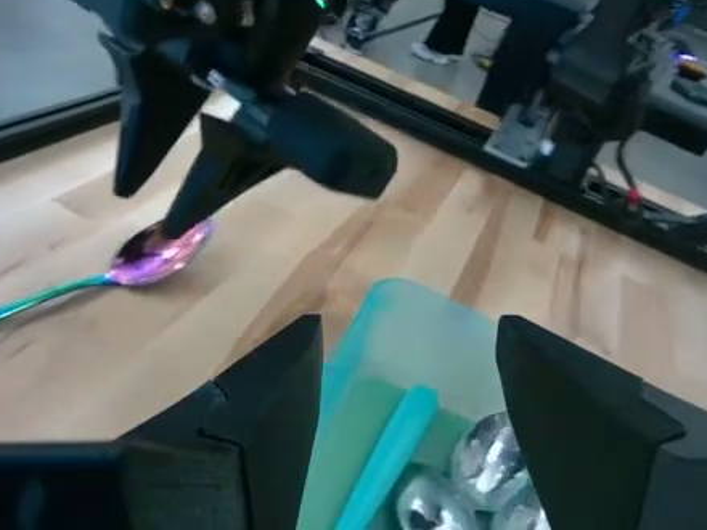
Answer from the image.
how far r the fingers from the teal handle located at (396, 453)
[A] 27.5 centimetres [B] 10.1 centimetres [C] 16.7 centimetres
[C]
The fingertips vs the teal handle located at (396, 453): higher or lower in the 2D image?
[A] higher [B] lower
[A]
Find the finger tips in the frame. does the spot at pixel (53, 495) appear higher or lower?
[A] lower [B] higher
[A]
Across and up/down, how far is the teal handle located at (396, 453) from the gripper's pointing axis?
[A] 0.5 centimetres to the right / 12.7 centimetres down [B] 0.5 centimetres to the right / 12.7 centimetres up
[A]
